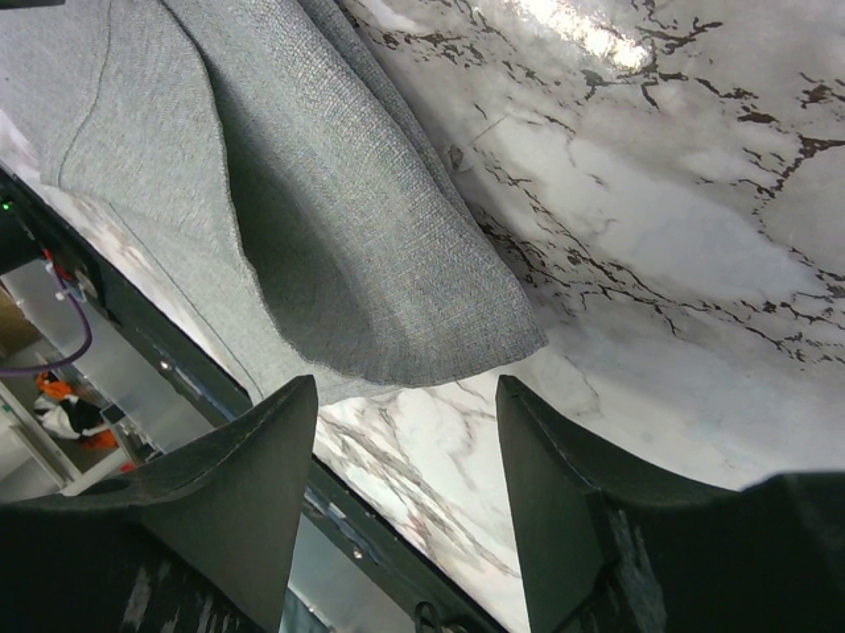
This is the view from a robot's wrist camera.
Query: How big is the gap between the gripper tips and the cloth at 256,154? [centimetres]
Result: 10
